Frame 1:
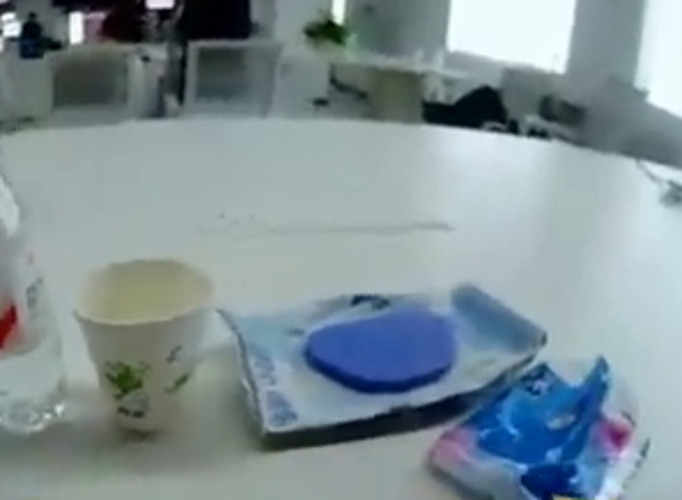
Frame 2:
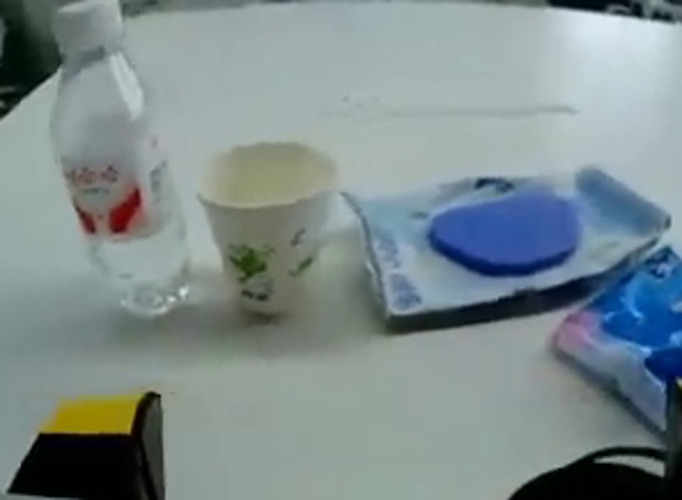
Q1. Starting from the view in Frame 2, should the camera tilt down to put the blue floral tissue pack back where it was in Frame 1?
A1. no

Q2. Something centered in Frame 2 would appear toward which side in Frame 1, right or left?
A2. left

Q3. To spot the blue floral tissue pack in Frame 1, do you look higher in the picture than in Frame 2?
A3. no

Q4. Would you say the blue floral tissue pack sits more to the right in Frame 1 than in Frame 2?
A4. no

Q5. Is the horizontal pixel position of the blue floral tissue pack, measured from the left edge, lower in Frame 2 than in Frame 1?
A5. no

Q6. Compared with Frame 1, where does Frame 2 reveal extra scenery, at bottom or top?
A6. bottom

